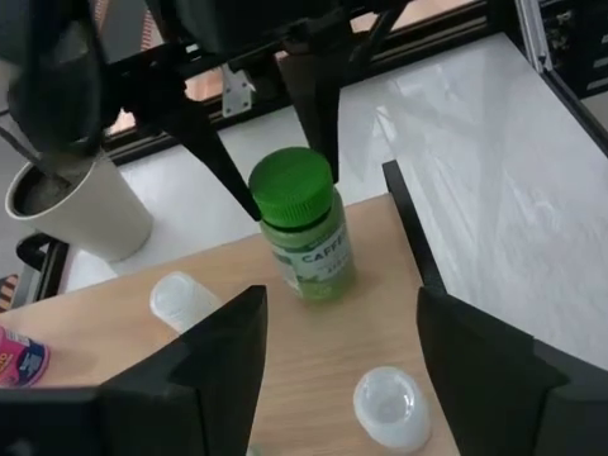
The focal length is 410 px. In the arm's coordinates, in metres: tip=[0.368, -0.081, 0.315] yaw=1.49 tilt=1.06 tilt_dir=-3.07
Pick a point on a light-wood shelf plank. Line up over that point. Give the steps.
Light-wood shelf plank: at (385, 304)
Spot straight below the gripper: (393, 415)
Error right in the image ≈ 0.001 m
Error up in the image ≈ 0.085 m
Image right, in the arm's axes = (cos(yaw), sin(yaw)) = (cos(1.49), sin(1.49)) = (0.081, 0.997)
Image up, in the arm's axes = (-sin(yaw), cos(yaw)) = (-0.997, 0.081)
Move = error right × image right + error up × image up = 0.001 × (0.081, 0.997) + 0.085 × (-0.997, 0.081) = (-0.085, 0.008) m
New position = tip + move = (0.368, -0.081) + (-0.085, 0.008) = (0.283, -0.073) m
Distance to move = √((-0.085)² + 0.008²) = 0.085 m
Lined up already (within 0.02 m)? 0.085 ≥ 0.02, so no
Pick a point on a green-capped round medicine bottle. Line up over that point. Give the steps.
Green-capped round medicine bottle: at (303, 227)
Spot straight below the gripper: (393, 415)
Error right in the image ≈ -0.030 m
Error up in the image ≈ 0.085 m
Image right, in the arm's axes = (cos(yaw), sin(yaw)) = (cos(1.49), sin(1.49)) = (0.081, 0.997)
Image up, in the arm's axes = (-sin(yaw), cos(yaw)) = (-0.997, 0.081)
Move = error right × image right + error up × image up = -0.030 × (0.081, 0.997) + 0.085 × (-0.997, 0.081) = (-0.087, -0.023) m
New position = tip + move = (0.368, -0.081) + (-0.087, -0.023) = (0.281, -0.104) m
Distance to move = √((-0.087)² + (-0.023)²) = 0.090 m
Lined up already (within 0.02 m)? 0.090 ≥ 0.02, so no
